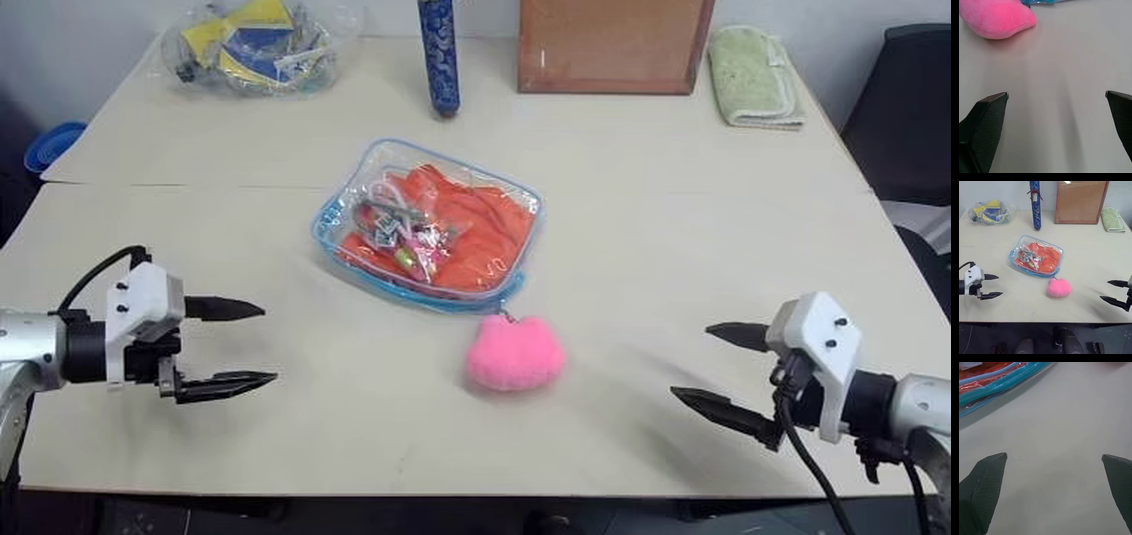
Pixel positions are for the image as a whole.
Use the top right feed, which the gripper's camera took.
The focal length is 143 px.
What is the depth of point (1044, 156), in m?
0.139
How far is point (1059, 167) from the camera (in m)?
0.137
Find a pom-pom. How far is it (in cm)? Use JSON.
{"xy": [992, 18], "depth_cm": 16.2}
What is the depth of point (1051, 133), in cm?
15.1
